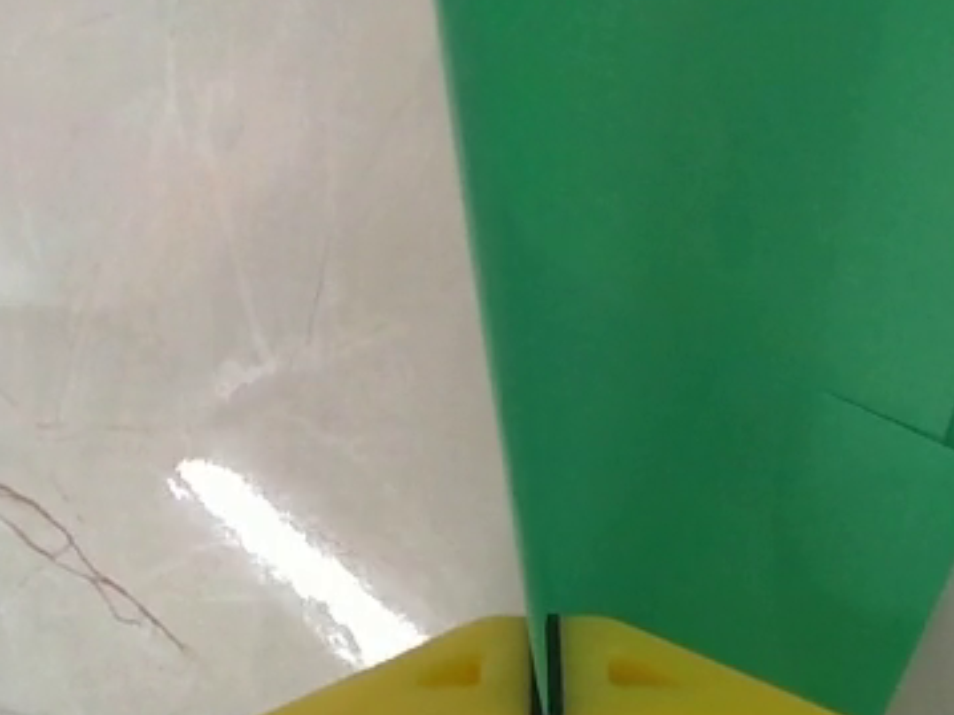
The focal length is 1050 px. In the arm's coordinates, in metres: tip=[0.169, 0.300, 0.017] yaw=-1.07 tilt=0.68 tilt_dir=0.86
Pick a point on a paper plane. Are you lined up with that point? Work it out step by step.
Paper plane: pixel (758, 171)
Going straight down, the gripper lands at: (574, 655)
Gap right in the picture ≈ 0.020 m
Gap up in the picture ≈ 0.046 m
Picture right, in the arm's axes = (cos(yaw), sin(yaw)) = (cos(-1.07), sin(-1.07)) = (0.480, -0.877)
Picture up, in the arm's axes = (-sin(yaw), cos(yaw)) = (0.877, 0.480)
Move = gap right * picture right + gap up * picture up = 0.020 * (0.480, -0.877) + 0.046 * (0.877, 0.480) = (0.050, 0.005) m
Target = tip + move = (0.169, 0.300) + (0.050, 0.005) = (0.219, 0.305) m
Length of the move = sqrt(0.050^2 + 0.005^2) = 0.050 m
Lined up (within 0.02 m)? 0.050 >= 0.02, so no
